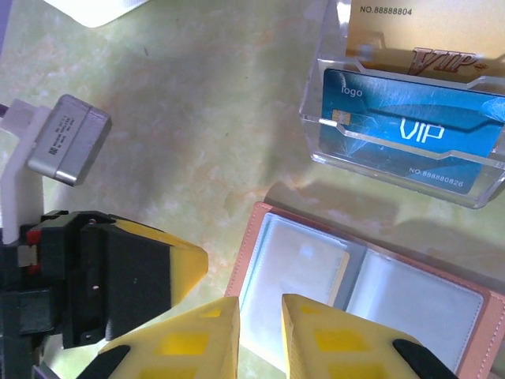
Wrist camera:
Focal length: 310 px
1. If this image were rotated 180 degrees, which side of the gripper would the blue credit card at (435, 118) be on, left or right?
Left.
2. Which side of the image centre is crowded by the blue credit card at (435, 118), right or left?
Right.
